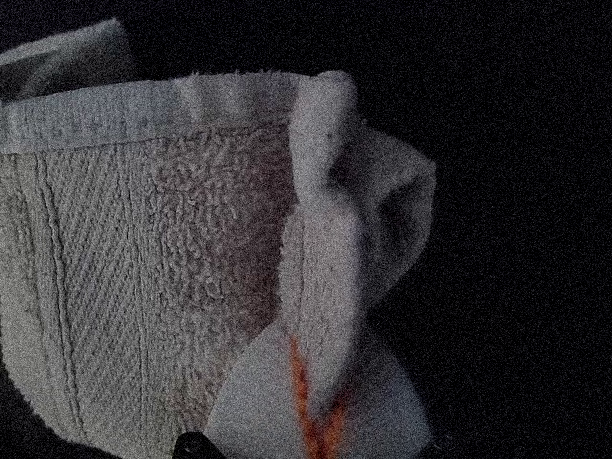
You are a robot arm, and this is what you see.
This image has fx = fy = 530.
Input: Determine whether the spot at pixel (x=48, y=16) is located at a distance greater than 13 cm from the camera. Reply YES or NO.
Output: YES
